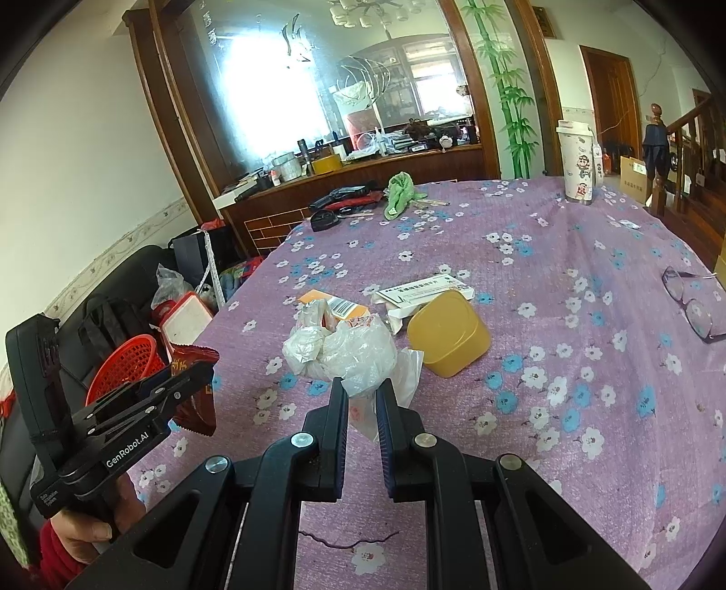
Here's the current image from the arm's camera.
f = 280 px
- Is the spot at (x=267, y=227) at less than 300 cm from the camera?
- Yes
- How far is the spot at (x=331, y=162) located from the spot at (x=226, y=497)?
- Approximately 100.0 cm
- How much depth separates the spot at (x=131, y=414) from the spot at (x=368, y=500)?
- Approximately 5.2 cm
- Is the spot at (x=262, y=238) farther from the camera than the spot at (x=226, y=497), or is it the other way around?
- The spot at (x=262, y=238)
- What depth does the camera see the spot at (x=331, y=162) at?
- Approximately 87.0 cm
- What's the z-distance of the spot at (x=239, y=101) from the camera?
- Approximately 99.1 cm
